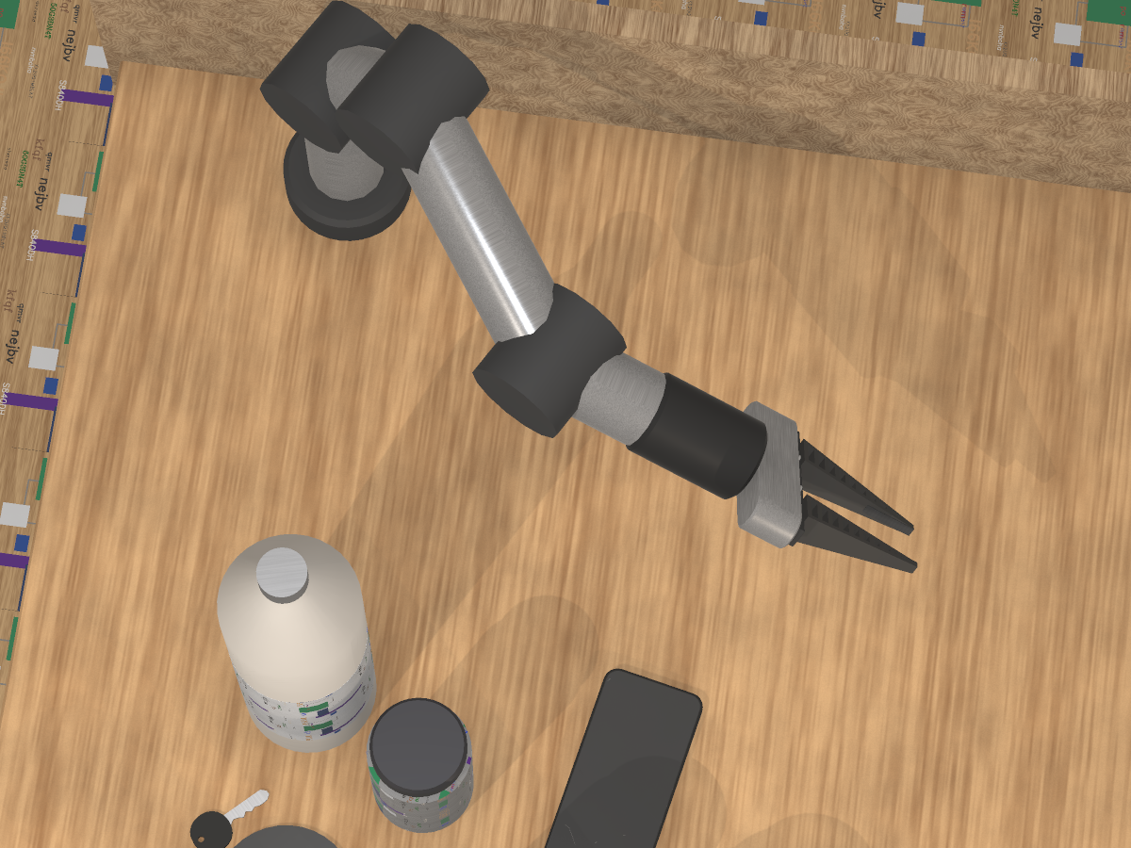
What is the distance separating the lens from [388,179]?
2.506 metres

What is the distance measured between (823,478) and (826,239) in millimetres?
233

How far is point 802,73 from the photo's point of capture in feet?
7.943

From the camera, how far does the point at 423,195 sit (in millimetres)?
2279

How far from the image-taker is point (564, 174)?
2546 millimetres

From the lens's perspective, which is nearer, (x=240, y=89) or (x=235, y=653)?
(x=235, y=653)

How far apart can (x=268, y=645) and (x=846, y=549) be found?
1.274 ft

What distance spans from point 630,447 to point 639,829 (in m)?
0.269

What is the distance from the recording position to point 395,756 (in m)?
2.296

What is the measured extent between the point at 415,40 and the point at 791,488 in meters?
0.367

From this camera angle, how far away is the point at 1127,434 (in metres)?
2.498

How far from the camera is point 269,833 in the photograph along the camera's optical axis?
94.80 inches

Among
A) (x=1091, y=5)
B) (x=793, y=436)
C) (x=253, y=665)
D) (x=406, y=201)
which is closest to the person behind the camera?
(x=253, y=665)

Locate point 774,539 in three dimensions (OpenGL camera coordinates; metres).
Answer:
(0.131, -0.072, -2.296)

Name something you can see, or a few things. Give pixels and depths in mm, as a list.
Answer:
- key [221,823]: 2410 mm

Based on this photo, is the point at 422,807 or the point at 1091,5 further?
the point at 1091,5

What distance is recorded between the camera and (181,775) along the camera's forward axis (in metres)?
2.422

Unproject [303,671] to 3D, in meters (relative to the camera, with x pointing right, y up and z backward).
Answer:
(-0.158, -0.149, -2.204)
